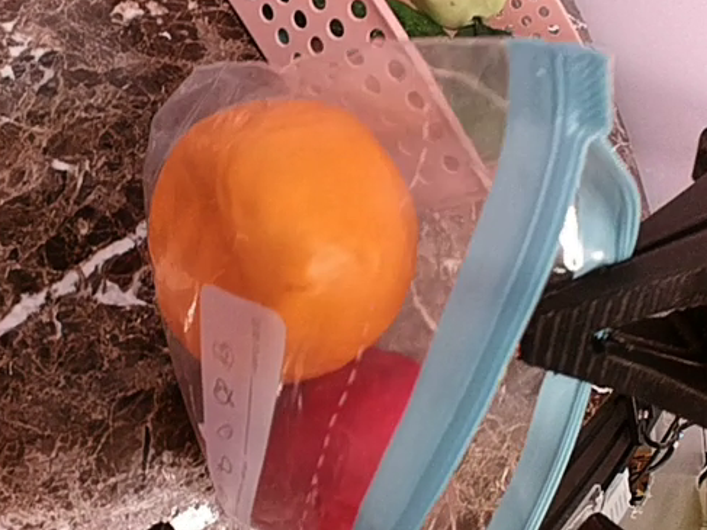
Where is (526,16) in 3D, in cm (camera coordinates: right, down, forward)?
(12.6, -18.5, 32.3)

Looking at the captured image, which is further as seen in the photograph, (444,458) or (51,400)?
(51,400)

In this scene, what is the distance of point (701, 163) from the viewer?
0.413 feet

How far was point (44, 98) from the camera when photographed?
16.6 centimetres

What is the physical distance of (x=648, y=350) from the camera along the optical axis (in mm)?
105

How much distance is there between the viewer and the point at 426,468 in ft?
0.217

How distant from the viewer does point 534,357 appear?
0.331 feet

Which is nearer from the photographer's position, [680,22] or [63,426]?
[63,426]

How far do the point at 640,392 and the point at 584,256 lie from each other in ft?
0.127

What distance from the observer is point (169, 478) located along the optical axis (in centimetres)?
17.2

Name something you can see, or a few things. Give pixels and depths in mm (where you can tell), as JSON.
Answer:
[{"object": "red fruit", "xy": [331, 446]}, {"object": "zip-top bag", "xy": [353, 125]}, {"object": "round orange fruit", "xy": [280, 228], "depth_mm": 94}]

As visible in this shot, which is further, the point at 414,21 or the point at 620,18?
the point at 620,18

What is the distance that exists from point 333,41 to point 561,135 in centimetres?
16.2

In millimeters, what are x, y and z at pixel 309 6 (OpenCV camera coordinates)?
(-19, -112, 196)

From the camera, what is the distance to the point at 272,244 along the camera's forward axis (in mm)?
94

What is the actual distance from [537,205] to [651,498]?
0.565m

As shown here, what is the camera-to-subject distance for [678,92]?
0.564 metres

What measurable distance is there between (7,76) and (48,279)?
8.5 centimetres
